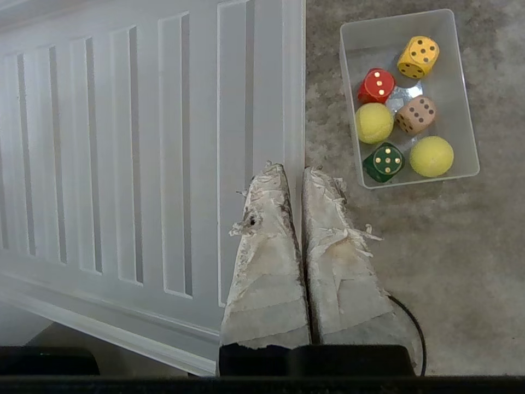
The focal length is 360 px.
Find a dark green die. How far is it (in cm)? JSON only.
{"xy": [384, 162], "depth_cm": 56.6}
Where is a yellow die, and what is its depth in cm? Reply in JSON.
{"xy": [418, 57], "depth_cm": 57.0}
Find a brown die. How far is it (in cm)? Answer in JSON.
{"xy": [415, 115], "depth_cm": 56.9}
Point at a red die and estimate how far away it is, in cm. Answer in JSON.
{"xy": [376, 86], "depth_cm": 57.2}
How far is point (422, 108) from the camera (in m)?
0.57
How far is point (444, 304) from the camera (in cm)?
60.6
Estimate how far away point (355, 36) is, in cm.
59.1
